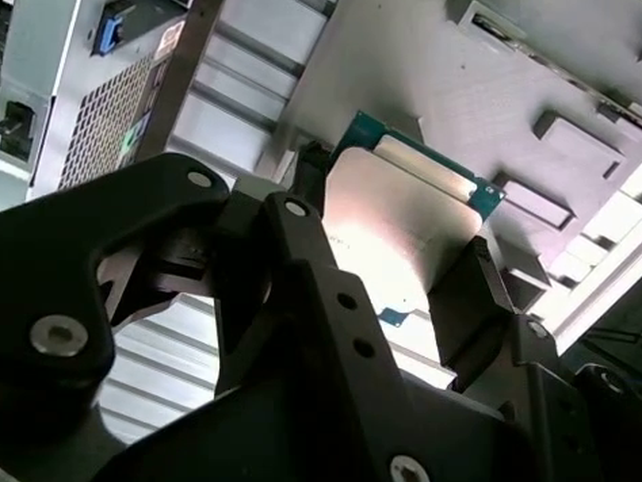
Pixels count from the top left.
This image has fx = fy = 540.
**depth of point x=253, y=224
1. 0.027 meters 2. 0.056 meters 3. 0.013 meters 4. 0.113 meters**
4.

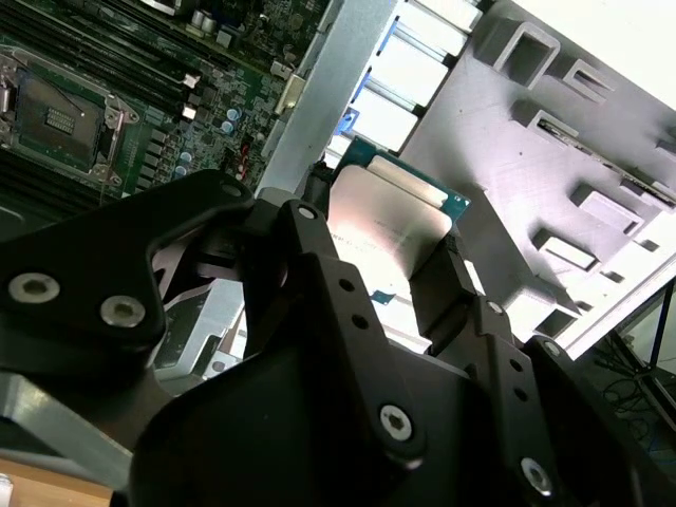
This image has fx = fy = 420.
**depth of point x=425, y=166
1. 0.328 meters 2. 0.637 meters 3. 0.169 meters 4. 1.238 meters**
1.

